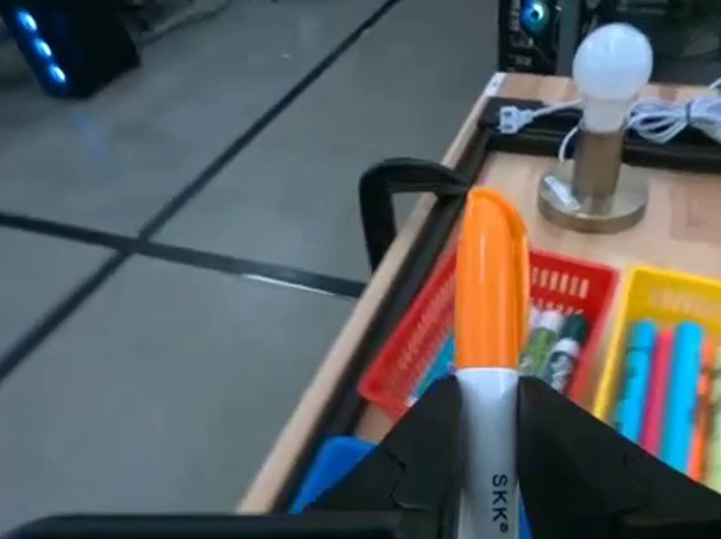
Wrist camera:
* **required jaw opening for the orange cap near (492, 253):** 14 millimeters
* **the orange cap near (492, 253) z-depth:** 108 millimeters
